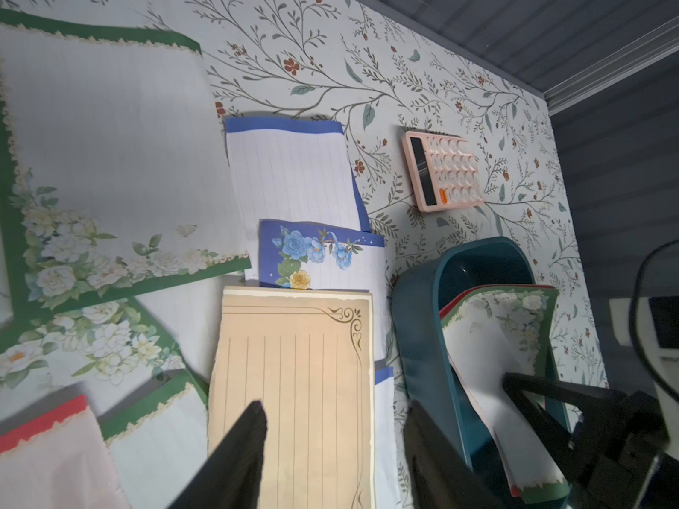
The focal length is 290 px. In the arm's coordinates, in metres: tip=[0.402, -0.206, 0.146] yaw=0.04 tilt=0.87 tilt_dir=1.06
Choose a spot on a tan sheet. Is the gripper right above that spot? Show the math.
Tan sheet: at (291, 360)
Spot straight below the gripper: (239, 371)
Error right in the image ≈ 0.038 m
Error up in the image ≈ 0.004 m
Image right, in the arm's axes = (cos(yaw), sin(yaw)) = (cos(0.04), sin(0.04)) = (0.999, 0.040)
Image up, in the arm's axes = (-sin(yaw), cos(yaw)) = (-0.040, 0.999)
Move = error right · image right + error up · image up = 0.038 · (0.999, 0.040) + 0.004 · (-0.040, 0.999) = (0.038, 0.006) m
Goal = tip + move = (0.402, -0.206) + (0.038, 0.006) = (0.440, -0.200) m
Distance to move = √(0.038² + 0.006²) = 0.038 m
Lined up (within 0.02 m)? 0.038 ≥ 0.02, so no
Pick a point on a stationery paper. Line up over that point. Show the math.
Stationery paper: at (487, 351)
Spot straight below the gripper: (239, 371)
Error right in the image ≈ 0.210 m
Error up in the image ≈ 0.007 m
Image right, in the arm's axes = (cos(yaw), sin(yaw)) = (cos(0.04), sin(0.04)) = (0.999, 0.040)
Image up, in the arm's axes = (-sin(yaw), cos(yaw)) = (-0.040, 0.999)
Move = error right · image right + error up · image up = 0.210 · (0.999, 0.040) + 0.007 · (-0.040, 0.999) = (0.210, 0.015) m
Goal = tip + move = (0.402, -0.206) + (0.210, 0.015) = (0.612, -0.191) m
Distance to move = √(0.210² + 0.015²) = 0.211 m
Already lined up (within 0.02 m)? 0.211 ≥ 0.02, so no
